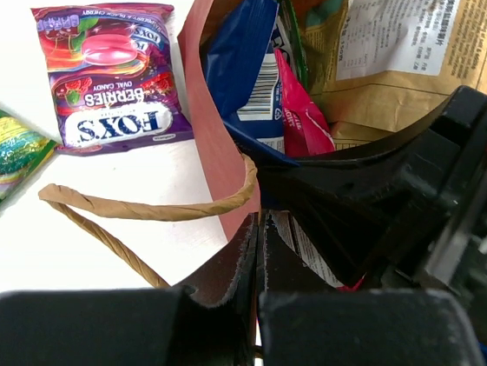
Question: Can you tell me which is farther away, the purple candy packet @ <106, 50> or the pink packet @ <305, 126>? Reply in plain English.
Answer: Between the purple candy packet @ <106, 50> and the pink packet @ <305, 126>, the object deeper in the scene is the purple candy packet.

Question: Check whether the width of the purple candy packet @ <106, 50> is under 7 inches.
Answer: yep

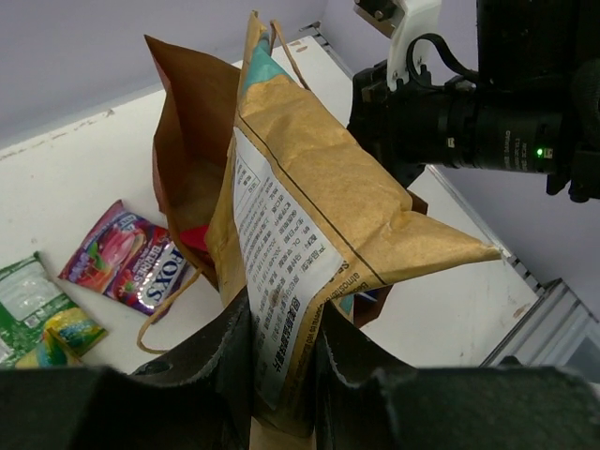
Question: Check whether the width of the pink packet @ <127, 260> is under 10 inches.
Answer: yep

